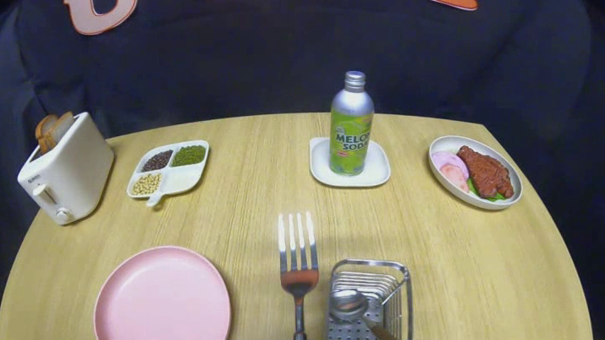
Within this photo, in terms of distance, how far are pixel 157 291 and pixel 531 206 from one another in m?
0.634

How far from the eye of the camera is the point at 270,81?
66.2cm

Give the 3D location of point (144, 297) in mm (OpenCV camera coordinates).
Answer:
(-211, 177, 283)

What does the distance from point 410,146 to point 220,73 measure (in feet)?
1.594

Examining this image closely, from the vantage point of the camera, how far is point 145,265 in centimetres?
31.4

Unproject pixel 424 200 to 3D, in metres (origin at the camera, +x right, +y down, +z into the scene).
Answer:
(0.190, 0.047, 0.403)

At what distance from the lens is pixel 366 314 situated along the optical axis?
0.841 ft

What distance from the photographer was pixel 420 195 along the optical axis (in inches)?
16.21

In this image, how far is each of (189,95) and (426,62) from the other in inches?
23.81

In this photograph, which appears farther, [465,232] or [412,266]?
[465,232]

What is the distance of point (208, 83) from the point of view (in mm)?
666

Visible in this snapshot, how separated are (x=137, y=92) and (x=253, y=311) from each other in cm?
74.6

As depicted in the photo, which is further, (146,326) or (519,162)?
(519,162)

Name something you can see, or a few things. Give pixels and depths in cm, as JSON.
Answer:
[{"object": "small divided dish", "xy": [168, 170], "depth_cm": 48.2}, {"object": "white square coaster", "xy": [376, 169], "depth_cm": 46.1}, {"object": "oval dish", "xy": [474, 171], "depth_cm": 41.2}, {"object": "green soda bottle", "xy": [352, 126], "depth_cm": 37.3}, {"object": "white toaster", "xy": [68, 170], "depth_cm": 35.5}, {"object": "pink plate", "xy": [163, 314], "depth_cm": 26.7}]

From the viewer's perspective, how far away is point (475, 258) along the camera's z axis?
1.024 feet

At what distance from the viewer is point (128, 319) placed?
0.834 feet

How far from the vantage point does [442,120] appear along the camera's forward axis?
606 millimetres

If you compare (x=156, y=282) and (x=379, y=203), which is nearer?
(x=156, y=282)
